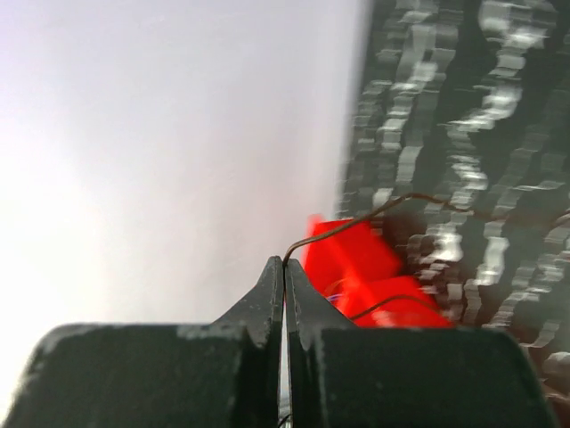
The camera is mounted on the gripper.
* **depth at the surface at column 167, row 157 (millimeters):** 527
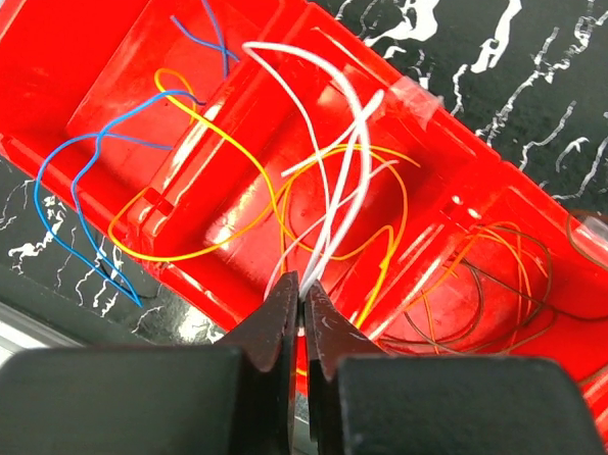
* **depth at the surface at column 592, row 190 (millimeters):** 264
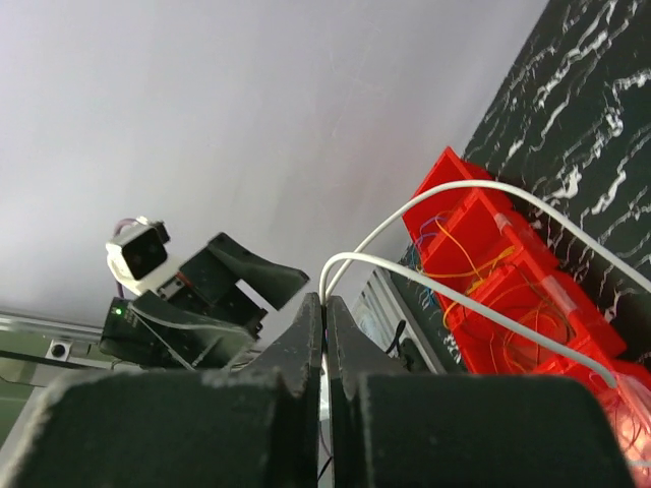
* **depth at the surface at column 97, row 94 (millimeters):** 605
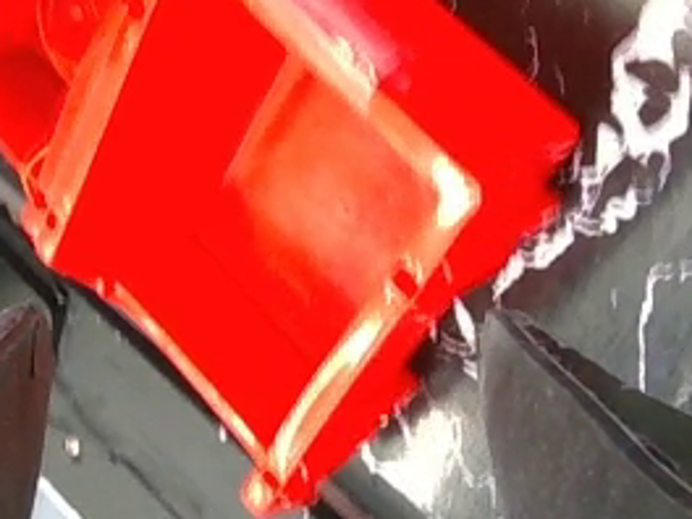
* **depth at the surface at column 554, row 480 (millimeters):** 115
